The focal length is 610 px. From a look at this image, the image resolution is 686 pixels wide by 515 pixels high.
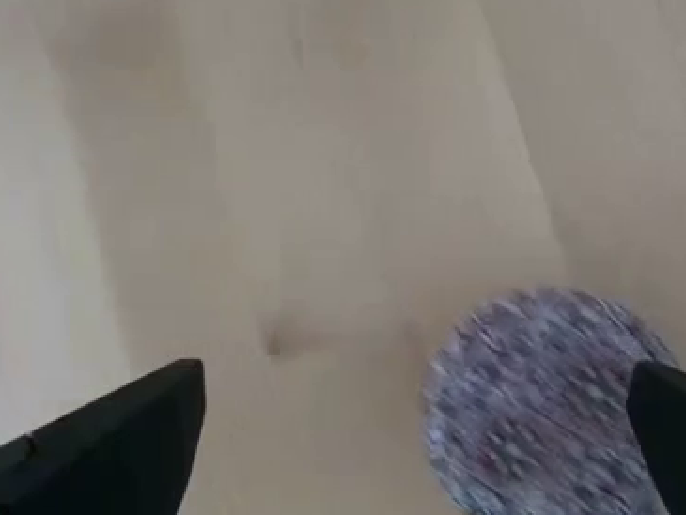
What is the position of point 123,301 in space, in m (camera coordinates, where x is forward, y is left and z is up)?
(0.205, 0.073, -0.015)

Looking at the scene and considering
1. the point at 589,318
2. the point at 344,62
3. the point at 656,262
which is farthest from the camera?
the point at 344,62

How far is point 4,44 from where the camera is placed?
220mm

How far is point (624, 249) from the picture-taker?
17.1cm

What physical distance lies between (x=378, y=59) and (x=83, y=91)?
0.332 ft

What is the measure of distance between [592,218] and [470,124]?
0.045 metres

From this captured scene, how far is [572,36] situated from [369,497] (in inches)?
5.89

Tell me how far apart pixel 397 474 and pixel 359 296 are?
5.5 centimetres

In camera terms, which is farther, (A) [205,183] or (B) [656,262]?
(A) [205,183]

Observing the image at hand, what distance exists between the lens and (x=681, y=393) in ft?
0.290

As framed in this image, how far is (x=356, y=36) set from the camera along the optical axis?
192mm

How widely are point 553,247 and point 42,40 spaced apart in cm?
18.4

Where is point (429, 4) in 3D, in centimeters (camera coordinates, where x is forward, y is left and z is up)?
(18.7, -2.7, 7.7)

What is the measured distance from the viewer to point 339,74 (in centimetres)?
19.2

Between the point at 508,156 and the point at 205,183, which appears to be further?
the point at 205,183

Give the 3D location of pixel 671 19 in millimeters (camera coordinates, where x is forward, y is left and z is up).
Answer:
(172, -94, 67)

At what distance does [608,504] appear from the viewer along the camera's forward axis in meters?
0.133

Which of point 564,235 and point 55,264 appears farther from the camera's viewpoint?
point 55,264

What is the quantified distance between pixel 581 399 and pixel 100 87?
0.179 meters

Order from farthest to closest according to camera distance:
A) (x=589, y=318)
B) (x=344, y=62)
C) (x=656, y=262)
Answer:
(x=344, y=62)
(x=656, y=262)
(x=589, y=318)

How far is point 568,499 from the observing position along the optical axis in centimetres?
13.4

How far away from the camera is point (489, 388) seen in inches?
5.50

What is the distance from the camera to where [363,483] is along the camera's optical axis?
0.603 feet
